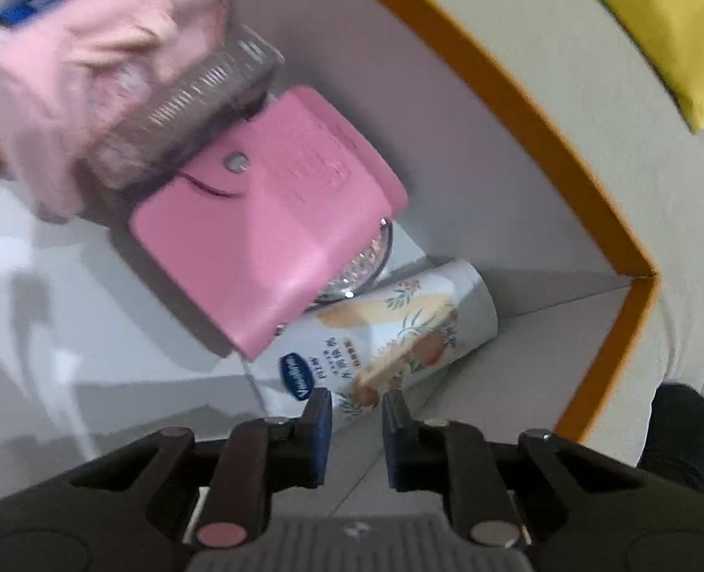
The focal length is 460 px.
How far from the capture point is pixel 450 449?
0.272 ft

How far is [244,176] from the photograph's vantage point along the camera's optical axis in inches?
6.85

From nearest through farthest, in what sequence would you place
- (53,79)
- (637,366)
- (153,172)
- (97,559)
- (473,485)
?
(97,559)
(473,485)
(53,79)
(153,172)
(637,366)

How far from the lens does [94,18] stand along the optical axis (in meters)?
0.14

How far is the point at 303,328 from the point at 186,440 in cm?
10.8

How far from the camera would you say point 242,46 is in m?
0.17

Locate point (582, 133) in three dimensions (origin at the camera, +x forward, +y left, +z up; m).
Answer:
(0.314, -0.177, 0.119)

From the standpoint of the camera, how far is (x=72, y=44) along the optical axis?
0.13 metres

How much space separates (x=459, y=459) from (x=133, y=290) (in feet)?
0.50

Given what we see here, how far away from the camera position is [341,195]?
18.5cm

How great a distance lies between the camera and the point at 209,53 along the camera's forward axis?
0.558ft

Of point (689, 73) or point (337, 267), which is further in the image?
point (689, 73)

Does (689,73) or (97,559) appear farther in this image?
(689,73)

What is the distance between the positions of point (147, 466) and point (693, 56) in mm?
629

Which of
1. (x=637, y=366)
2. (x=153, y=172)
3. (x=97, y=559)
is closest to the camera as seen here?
(x=97, y=559)

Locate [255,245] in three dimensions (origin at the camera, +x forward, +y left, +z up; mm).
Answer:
(171, 36, 15)

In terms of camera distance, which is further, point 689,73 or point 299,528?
point 689,73

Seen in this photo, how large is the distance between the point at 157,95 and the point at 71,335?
10.1cm

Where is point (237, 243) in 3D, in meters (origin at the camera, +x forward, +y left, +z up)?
(0.169, 0.043, 0.016)

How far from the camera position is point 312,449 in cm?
9.0

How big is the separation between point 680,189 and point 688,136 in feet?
0.35

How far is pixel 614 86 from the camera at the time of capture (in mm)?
353

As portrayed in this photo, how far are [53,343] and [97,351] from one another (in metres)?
0.02
